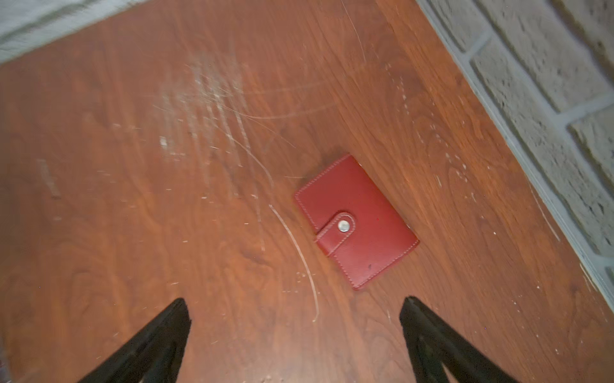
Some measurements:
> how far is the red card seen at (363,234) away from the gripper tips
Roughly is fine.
12 centimeters.
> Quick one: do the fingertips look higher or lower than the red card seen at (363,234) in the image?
Lower.
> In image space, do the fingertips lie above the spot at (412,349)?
Yes.
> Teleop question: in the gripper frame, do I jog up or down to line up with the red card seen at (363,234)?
Down.
